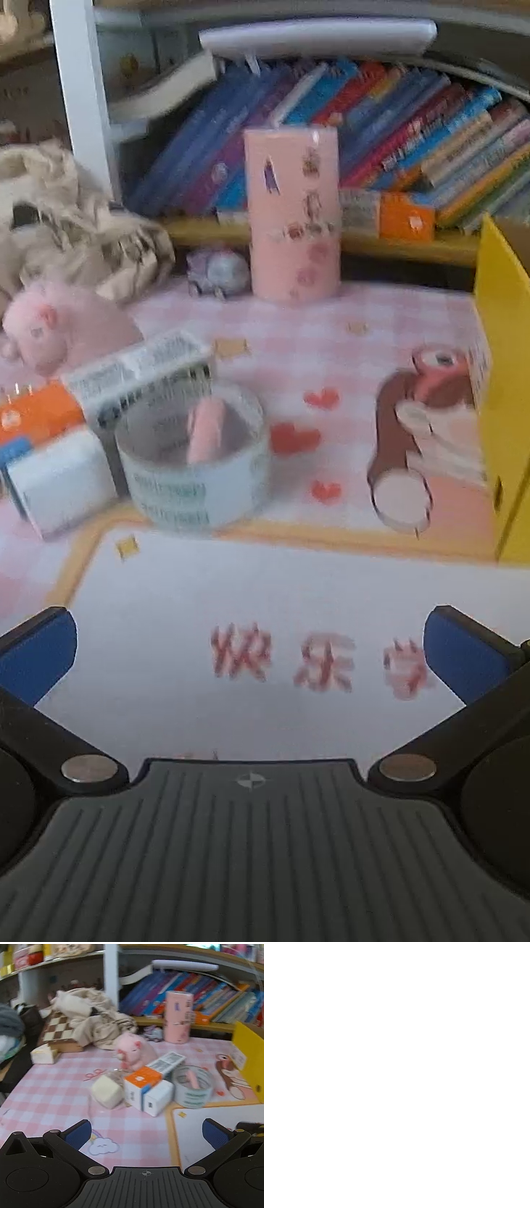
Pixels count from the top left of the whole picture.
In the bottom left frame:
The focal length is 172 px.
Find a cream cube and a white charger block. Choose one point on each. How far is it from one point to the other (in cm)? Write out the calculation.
Cream cube: pixel (106, 1091), depth ~ 29.6 cm
White charger block: pixel (158, 1097), depth ~ 27.4 cm
Gap across the image ~ 9.0 cm
Depth gap = 29.6 - 27.4 = 2.2 cm
Total distance = sqrt(gap across the image**2 + depth gap**2) = sqrt(9.0**2 + 2.2**2) = 9.3 cm
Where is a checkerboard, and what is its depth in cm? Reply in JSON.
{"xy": [59, 1031], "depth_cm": 45.5}
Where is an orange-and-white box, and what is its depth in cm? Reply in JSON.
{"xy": [143, 1086], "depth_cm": 27.9}
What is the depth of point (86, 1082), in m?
0.366
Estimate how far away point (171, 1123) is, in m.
0.283
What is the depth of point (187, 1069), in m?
0.351
